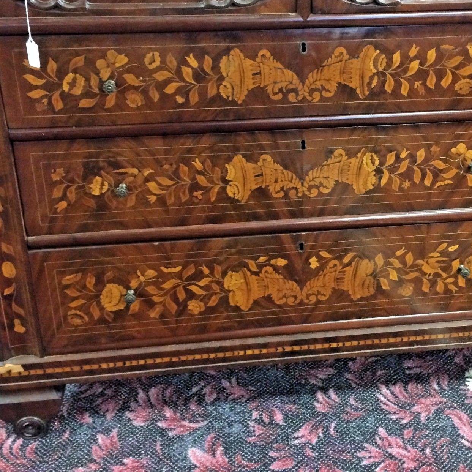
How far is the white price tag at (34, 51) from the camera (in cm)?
105.2
